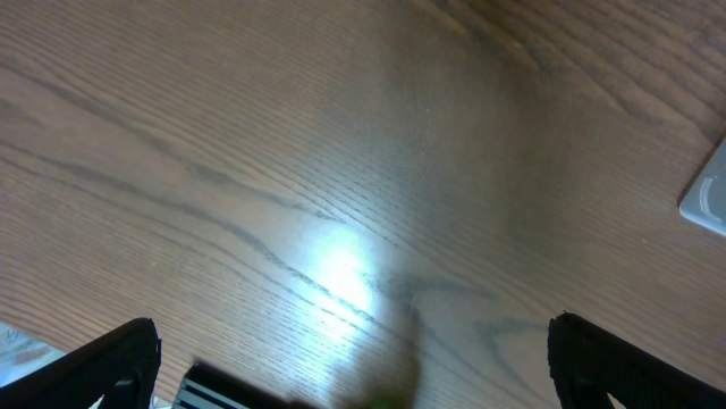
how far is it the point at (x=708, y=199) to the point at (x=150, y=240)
48.5 centimetres

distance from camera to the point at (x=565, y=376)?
8.2 centimetres

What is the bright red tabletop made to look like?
It's brown, not red, with a wood grain.

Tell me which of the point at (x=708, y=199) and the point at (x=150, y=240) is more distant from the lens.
the point at (x=150, y=240)

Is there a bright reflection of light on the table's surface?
Yes, there is.

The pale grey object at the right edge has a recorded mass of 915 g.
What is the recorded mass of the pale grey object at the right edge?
Its recorded mass is 915 g.

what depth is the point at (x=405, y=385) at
35.6 centimetres

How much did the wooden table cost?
The photo can't tell me that.

